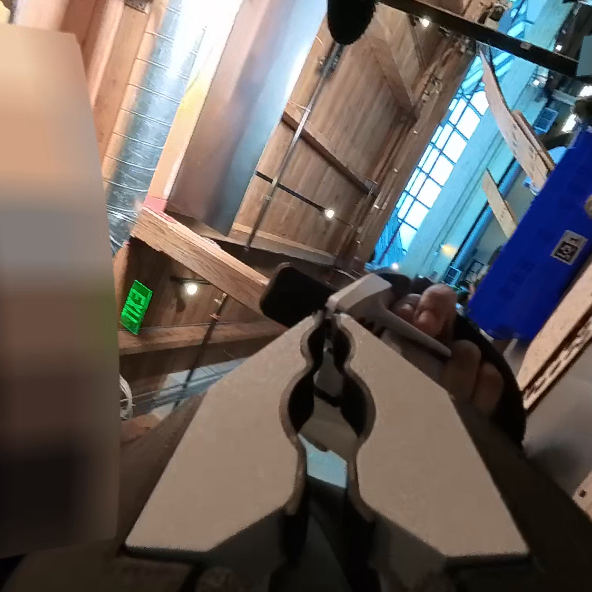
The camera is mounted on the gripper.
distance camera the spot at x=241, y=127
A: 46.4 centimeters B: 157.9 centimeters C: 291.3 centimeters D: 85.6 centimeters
C
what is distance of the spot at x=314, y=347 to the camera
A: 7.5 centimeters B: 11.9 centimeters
B
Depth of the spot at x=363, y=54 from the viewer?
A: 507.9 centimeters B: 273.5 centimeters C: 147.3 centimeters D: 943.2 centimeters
A
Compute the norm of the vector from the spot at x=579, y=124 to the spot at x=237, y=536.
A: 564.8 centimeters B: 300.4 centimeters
A
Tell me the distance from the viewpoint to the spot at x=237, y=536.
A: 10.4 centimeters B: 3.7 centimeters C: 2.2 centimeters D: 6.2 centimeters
D
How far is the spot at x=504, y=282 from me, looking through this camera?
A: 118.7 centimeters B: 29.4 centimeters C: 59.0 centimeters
C
